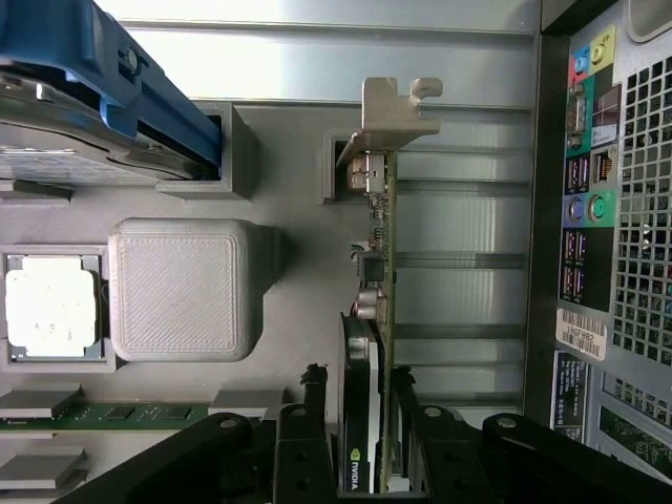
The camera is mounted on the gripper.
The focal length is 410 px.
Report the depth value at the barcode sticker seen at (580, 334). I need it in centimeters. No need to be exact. 20 cm
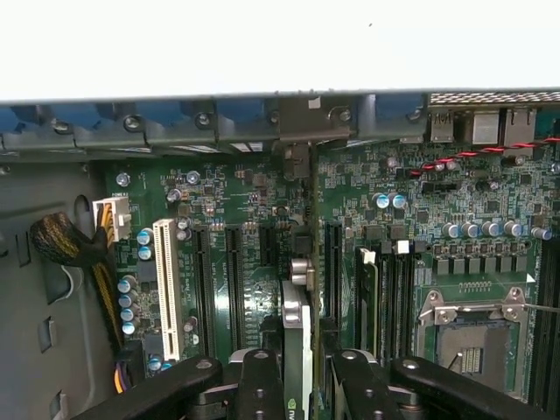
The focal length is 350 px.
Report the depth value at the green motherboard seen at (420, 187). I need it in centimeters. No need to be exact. 22 cm
